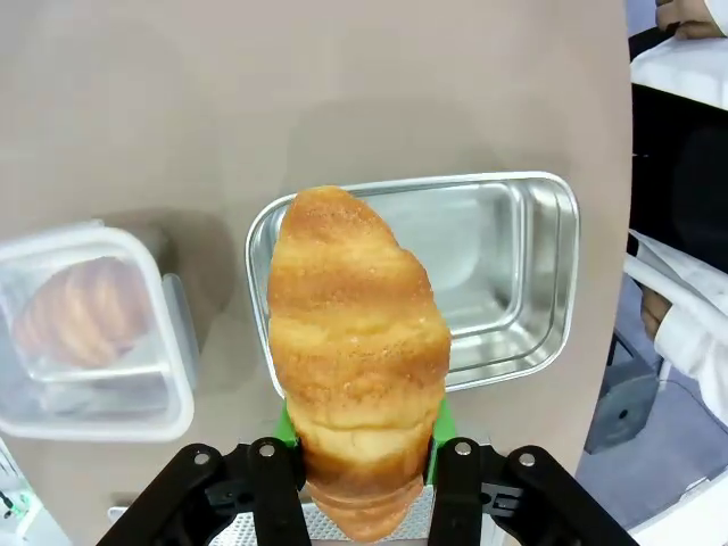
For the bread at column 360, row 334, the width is 4.9 centimeters.
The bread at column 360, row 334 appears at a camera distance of 10.2 centimeters.
